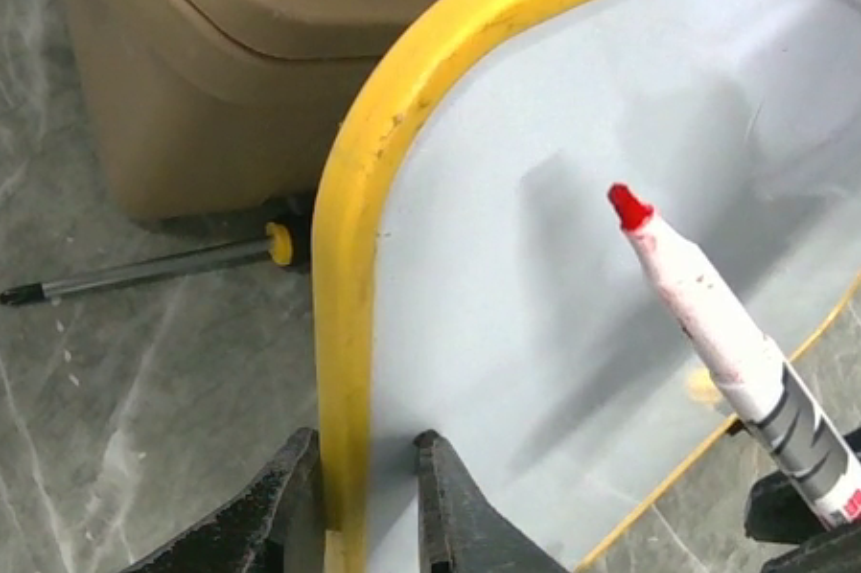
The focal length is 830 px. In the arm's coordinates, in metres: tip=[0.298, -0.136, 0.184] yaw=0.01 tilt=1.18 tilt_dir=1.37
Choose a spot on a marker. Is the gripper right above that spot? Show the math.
Marker: at (781, 416)
Where the gripper would land: (376, 452)
Gap right in the picture ≈ 0.037 m
Gap up in the picture ≈ 0.002 m
Picture right, in the arm's axes = (cos(yaw), sin(yaw)) = (cos(0.01), sin(0.01)) = (1.000, 0.010)
Picture up, in the arm's axes = (-sin(yaw), cos(yaw)) = (-0.010, 1.000)
Move = gap right × picture right + gap up × picture up = 0.037 × (1.000, 0.010) + 0.002 × (-0.010, 1.000) = (0.037, 0.002) m
New position = tip + move = (0.298, -0.136) + (0.037, 0.002) = (0.335, -0.134) m
Length of the move = √(0.037² + 0.002²) = 0.037 m
Lined up (within 0.02 m)? 0.037 ≥ 0.02, so no
